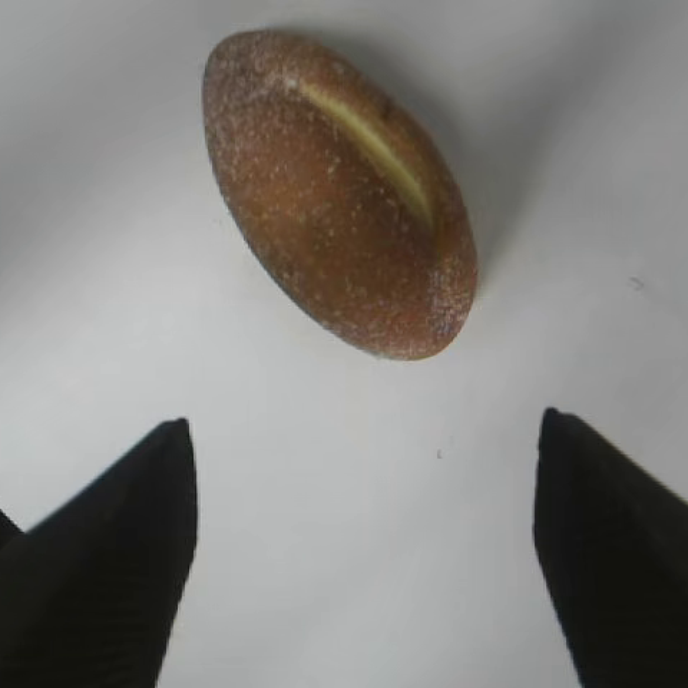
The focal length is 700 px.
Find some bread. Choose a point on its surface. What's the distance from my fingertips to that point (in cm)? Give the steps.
Where the fingertips would meet: at (365, 465), depth ≈ 12.1 cm
Bread: at (344, 201), depth ≈ 19.5 cm
Forward = object depth - fingertip depth = 19.5 - 12.1 = 7.4 cm
Right of the fingertips ≈ -0.6 cm
Down from the fingertips ≈ -5.8 cm
Total distance = sqrt(forward^2 + right^2 + down^2) = sqrt(7.4^2 + (-0.6)^2 + (-5.8)^2) = 9.4 cm
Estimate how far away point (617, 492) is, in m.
0.091
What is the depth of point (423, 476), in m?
0.273
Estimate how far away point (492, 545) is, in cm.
27.9
